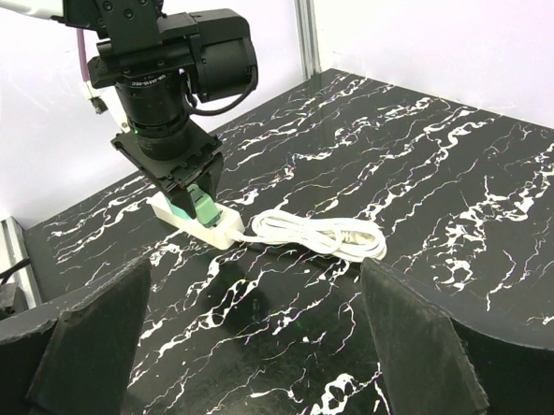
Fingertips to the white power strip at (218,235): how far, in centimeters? 34.3 centimeters
